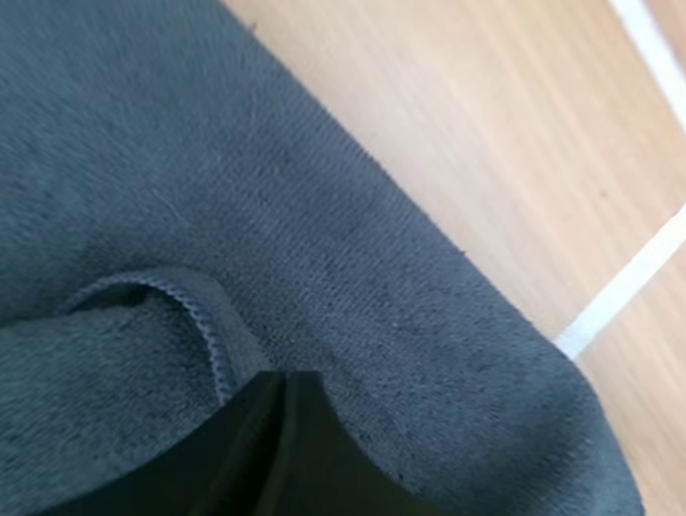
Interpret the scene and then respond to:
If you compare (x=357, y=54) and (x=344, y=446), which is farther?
(x=357, y=54)

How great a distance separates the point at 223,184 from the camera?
15.3 centimetres

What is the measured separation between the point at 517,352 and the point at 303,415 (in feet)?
0.341

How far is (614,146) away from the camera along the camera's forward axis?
199mm

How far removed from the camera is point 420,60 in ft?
0.570

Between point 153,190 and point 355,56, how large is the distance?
0.247ft

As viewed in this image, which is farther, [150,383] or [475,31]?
[475,31]

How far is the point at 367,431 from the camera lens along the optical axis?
0.559 ft

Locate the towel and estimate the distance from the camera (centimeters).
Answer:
(106,140), 14.3 centimeters

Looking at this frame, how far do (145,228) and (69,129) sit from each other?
3.2 cm

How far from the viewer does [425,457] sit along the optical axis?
175 millimetres

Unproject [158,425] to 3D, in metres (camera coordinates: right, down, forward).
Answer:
(-0.048, 0.044, 0.137)

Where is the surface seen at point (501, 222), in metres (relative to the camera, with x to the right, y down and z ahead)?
(0.056, -0.012, 0.186)

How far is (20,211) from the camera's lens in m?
0.139

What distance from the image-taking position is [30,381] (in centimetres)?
12.2

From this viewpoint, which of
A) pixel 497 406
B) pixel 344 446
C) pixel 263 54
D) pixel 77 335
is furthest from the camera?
pixel 497 406

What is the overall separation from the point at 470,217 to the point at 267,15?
9.2cm

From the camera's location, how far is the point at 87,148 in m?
0.142
